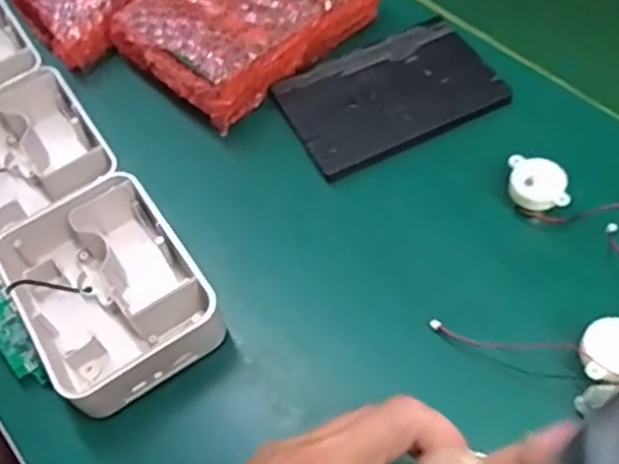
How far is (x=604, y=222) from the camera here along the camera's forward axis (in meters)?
0.442

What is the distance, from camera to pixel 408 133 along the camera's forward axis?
0.486 metres

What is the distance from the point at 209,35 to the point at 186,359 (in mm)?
235

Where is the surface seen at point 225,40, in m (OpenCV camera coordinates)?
(-0.060, -0.137, 0.497)

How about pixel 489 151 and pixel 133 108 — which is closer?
pixel 489 151

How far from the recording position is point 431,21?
543 millimetres

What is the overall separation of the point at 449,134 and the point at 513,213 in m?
0.073

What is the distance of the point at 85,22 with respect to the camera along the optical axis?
21.27 inches

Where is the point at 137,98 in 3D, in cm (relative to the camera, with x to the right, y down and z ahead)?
(-13.5, -10.5, 54.5)

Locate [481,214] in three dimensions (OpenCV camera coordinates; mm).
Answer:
(112, -12, 456)

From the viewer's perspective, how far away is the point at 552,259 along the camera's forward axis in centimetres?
43.7

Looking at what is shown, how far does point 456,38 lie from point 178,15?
0.210 metres

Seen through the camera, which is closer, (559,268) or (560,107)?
(559,268)

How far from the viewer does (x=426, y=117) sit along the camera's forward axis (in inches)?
19.34

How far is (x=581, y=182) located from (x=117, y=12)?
363mm

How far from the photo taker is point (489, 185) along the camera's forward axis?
18.35 inches

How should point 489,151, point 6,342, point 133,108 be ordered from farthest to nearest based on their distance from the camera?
point 133,108 → point 489,151 → point 6,342

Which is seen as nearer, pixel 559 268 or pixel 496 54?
pixel 559 268

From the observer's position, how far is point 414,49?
52.6 cm

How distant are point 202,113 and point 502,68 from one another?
22.1cm

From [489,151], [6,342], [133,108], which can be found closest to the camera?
[6,342]

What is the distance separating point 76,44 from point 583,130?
38.7 centimetres

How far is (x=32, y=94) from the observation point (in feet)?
1.649
